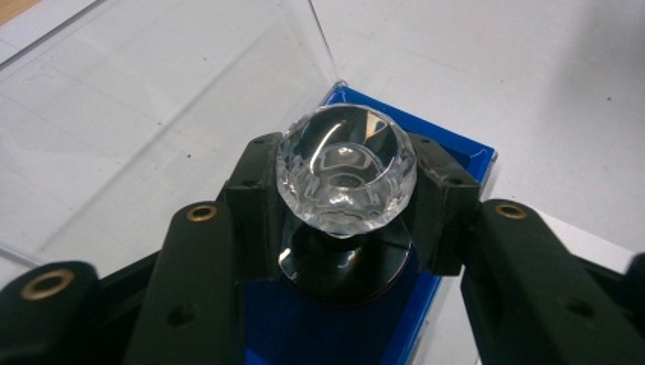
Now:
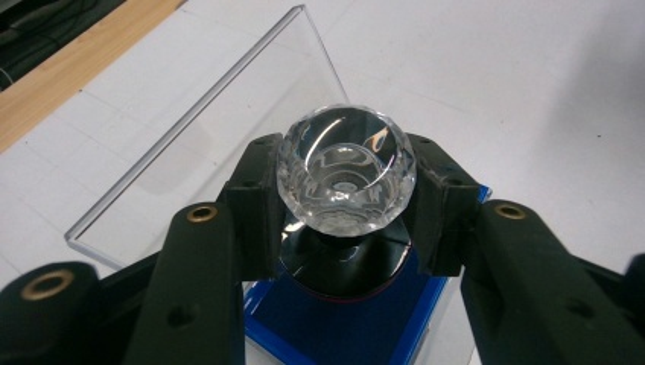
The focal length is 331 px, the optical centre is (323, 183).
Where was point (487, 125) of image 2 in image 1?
[485, 85]
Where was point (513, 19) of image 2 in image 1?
out of view
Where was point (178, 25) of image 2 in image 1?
out of view
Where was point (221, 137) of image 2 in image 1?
[169, 93]
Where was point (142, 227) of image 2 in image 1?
[58, 199]
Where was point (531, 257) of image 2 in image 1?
on the gripper
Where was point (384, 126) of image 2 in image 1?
moved
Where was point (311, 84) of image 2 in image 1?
[281, 37]
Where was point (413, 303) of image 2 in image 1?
[407, 288]
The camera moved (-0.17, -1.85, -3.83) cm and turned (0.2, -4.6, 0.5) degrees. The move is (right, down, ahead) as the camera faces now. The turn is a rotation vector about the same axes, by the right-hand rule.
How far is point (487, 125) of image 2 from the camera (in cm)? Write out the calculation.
In image 1: (485, 85)
Lens distortion: small
Without the rotation = (485, 85) rotated by (-0.2, 4.6, -0.5) degrees = (518, 80)
Shift in y = 80 - 125 = -45 px
Pixels from centre = 80 - 183 = -103 px
Depth = (focal length * move down - pixels from centre * move ahead) / shift = (331 * (-1.85) - (-103) * (-3.83)) / (-45) = (-612.35 - 394.49) / (-45) = -1006.84 / (-45) = 22.4 cm
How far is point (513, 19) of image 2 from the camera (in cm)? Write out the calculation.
In image 1: out of view, so can't triangulate
Estimated depth ~ 27.2 cm
